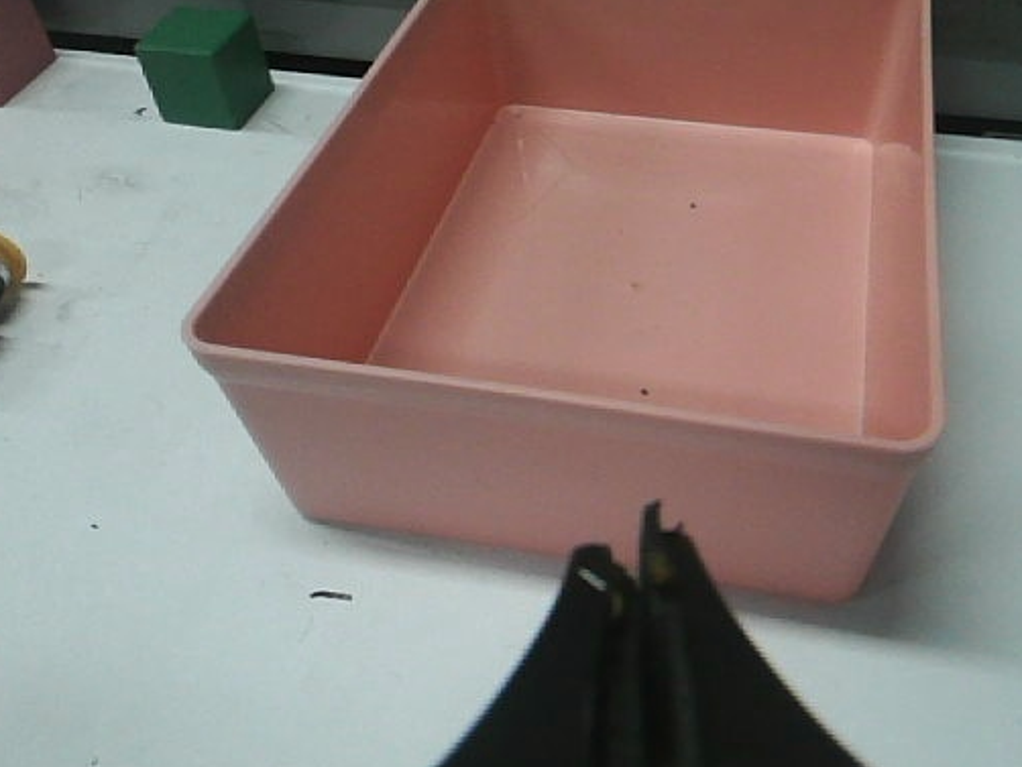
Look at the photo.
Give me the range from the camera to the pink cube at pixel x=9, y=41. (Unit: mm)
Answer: 603 millimetres
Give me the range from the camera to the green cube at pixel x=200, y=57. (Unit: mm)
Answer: 554 millimetres
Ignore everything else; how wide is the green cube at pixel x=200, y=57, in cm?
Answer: 6.5 centimetres
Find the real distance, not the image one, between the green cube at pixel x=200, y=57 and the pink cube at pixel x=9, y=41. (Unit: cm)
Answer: 14.5 centimetres
